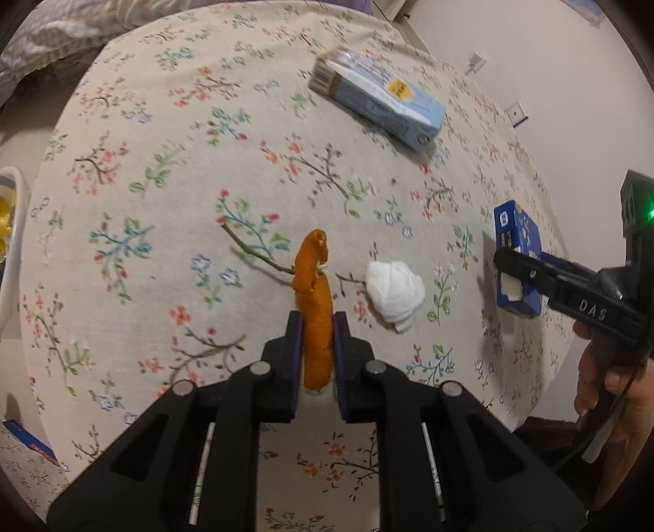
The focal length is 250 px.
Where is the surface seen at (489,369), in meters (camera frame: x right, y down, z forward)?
(0.149, 0.097, 0.163)

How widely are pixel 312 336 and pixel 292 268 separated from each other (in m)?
0.04

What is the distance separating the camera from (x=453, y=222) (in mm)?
192

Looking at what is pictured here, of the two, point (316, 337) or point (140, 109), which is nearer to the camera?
point (316, 337)

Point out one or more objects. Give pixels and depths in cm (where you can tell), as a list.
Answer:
- crumpled white tissue (395, 295): 13.0 cm
- white bin (10, 246)
- orange peel (314, 295): 11.1 cm
- light blue tissue pack (378, 96): 16.5 cm
- floral tablecloth (164, 205): 12.5 cm
- thin twig (254, 253): 13.4 cm

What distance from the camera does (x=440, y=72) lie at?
0.30 metres

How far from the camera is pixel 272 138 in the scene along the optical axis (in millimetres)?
160

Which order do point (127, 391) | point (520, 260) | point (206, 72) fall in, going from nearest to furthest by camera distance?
point (127, 391), point (520, 260), point (206, 72)

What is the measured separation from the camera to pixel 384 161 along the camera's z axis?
0.18m

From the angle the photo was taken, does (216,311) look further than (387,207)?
No

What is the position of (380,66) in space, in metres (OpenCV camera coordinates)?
(0.057, -0.171, 0.173)

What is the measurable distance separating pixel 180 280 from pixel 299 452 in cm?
11.5

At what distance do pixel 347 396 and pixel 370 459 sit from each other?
0.10 metres

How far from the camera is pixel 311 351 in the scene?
10.6cm

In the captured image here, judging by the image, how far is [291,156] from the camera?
0.16 meters

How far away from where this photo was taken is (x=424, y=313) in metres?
0.16

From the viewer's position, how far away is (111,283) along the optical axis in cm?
10.4

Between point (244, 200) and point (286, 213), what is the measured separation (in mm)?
26
